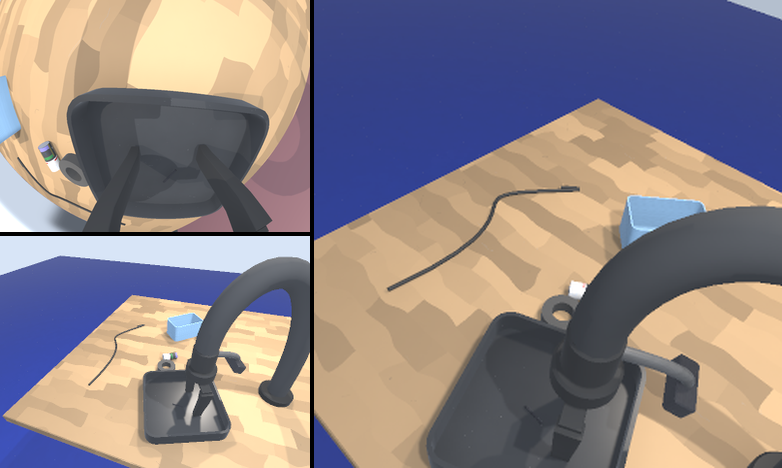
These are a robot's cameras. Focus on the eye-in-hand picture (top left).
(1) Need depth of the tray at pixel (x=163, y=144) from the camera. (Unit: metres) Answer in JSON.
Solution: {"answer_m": 0.141}
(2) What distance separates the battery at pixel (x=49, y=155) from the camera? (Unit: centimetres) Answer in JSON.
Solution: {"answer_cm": 14.1}
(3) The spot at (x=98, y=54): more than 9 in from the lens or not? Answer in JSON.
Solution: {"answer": false}
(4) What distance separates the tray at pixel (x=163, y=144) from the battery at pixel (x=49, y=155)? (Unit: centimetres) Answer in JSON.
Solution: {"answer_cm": 18.6}
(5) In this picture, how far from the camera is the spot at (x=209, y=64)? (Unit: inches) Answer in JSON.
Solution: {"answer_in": 4.3}
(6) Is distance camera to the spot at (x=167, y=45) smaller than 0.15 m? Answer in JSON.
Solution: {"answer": true}
